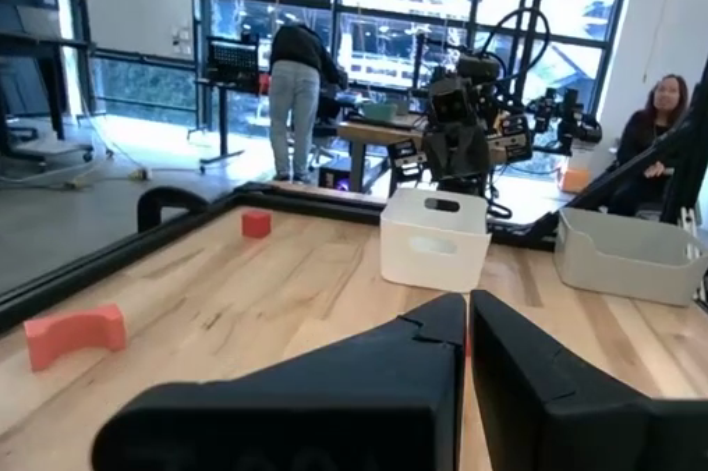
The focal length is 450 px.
the orange block located at (60,333) offset left or right of the jaws:
left 30.0 cm
the orange block located at (60,333) forward separation from the fingertips along the tool axis:
20.9 cm
wrist cam up-down from the tool axis to the orange block located at (60,333):
down 14.2 cm
